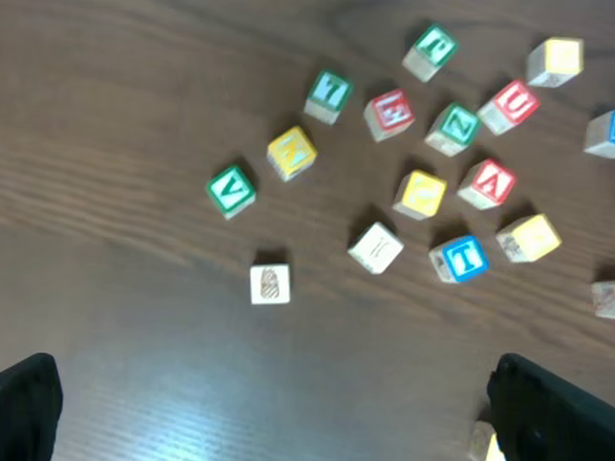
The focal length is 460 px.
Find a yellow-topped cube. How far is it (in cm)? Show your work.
Pixel: (528, 239)
Edges: (518, 221), (540, 258)
Apparent span = √((540 − 518)² + (258 − 221)²) = 43 px
Actual span ≈ 3.5 cm
Depth = focal length × actual span ÷ apparent span = 460 × 3.5 ÷ 43 = 37.4 cm
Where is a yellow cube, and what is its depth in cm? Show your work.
Pixel: (291, 150)
Edges: (274, 165), (309, 141)
Apparent span = √((309 − 274)² + (165 − 141)²) = 42 px
Actual span ≈ 3.5 cm
Depth = focal length × actual span ÷ apparent span = 460 × 3.5 ÷ 42 = 38.3 cm
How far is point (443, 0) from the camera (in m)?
0.44
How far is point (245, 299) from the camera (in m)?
0.40
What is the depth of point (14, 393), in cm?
8.1
